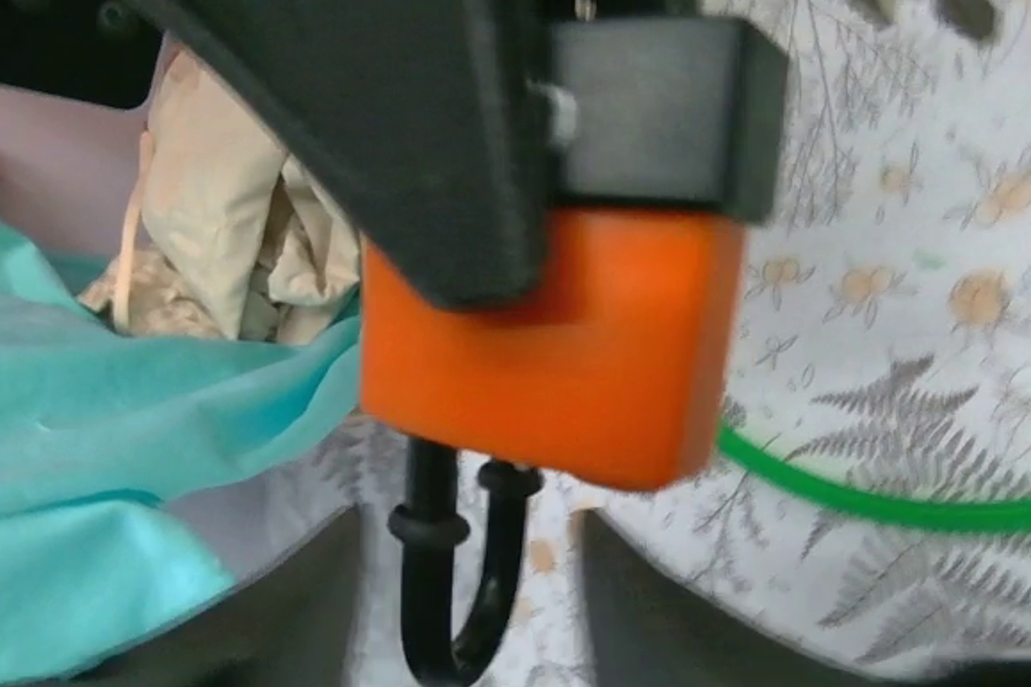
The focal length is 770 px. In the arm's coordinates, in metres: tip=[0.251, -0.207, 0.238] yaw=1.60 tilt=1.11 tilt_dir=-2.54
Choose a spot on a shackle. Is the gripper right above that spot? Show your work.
Shackle: pixel (447, 654)
Where the gripper would land: (896, 462)
Offset right in the picture ≈ 0.034 m, ignoring height (the point only appears left of the landing spot because of the viewpoint)
Offset up in the picture ≈ -0.011 m
Picture right, in the arm's axes = (cos(yaw), sin(yaw)) = (cos(1.60), sin(1.60)) = (-0.029, 1.000)
Picture up, in the arm's axes = (-sin(yaw), cos(yaw)) = (-1.000, -0.029)
Move = offset right × picture right + offset up × picture up = 0.034 × (-0.029, 1.000) + (-0.011) × (-1.000, -0.029) = (0.010, 0.034) m
New position = tip + move = (0.251, -0.207) + (0.010, 0.034) = (0.261, -0.173) m
Length of the move = √(0.010² + 0.034²) = 0.035 m
Lined up (within 0.02 m)? 0.035 ≥ 0.02, so no
